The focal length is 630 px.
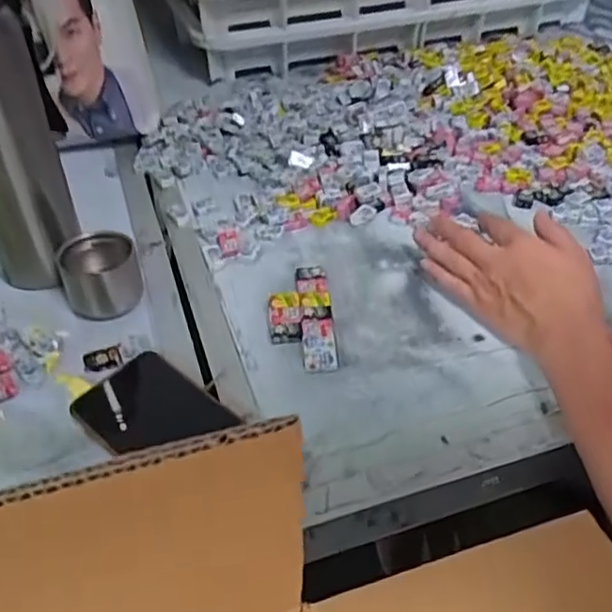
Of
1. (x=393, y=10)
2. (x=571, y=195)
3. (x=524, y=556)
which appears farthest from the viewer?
(x=393, y=10)

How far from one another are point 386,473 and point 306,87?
59.5 centimetres

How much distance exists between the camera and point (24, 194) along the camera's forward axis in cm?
50.5

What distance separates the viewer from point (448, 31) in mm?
934

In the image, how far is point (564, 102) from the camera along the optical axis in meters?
0.771

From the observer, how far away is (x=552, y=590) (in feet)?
1.074

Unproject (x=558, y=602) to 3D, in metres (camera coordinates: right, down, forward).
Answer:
(0.131, 0.154, 0.324)

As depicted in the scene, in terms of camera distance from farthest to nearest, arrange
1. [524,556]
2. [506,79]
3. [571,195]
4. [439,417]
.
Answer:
[506,79], [571,195], [439,417], [524,556]

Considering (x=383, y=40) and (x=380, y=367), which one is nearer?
(x=380, y=367)

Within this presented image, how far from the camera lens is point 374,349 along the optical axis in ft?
1.672

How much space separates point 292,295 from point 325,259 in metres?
0.066

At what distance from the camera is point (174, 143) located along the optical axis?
709mm

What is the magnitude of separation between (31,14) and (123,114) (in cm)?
12.5

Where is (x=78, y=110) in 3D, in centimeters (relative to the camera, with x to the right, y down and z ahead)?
(-24.0, -20.6, 66.9)

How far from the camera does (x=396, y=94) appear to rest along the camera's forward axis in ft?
2.462

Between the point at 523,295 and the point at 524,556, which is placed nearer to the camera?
the point at 524,556

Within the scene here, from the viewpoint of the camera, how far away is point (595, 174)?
2.198 feet

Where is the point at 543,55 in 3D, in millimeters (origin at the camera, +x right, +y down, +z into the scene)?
(314, -330, 839)

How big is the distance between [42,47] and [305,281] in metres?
0.343

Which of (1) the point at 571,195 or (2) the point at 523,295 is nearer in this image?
(2) the point at 523,295

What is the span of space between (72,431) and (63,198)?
20.3 centimetres

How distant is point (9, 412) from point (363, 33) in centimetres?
69.7

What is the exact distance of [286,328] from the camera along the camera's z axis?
513mm
